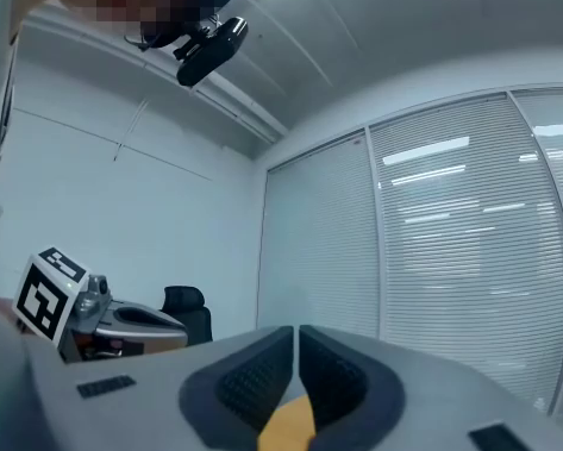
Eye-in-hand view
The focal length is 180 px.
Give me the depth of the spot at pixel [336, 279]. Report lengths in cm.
111.1

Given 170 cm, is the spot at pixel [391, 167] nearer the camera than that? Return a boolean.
true

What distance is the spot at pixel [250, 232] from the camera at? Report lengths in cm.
182.0

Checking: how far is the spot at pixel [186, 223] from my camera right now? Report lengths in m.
1.429

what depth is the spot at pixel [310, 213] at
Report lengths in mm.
1388

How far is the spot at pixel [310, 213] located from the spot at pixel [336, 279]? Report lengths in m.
0.541

